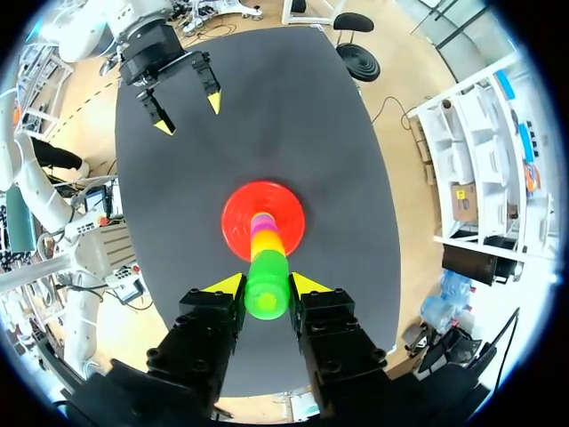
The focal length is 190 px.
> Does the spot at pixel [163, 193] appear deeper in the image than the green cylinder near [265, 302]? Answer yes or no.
yes
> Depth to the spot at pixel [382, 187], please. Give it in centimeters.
40.0
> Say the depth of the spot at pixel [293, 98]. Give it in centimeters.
38.4
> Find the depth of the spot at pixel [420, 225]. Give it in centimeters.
116.2
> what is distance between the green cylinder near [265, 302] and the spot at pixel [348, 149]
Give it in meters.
0.388
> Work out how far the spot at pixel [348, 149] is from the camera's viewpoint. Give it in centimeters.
39.4
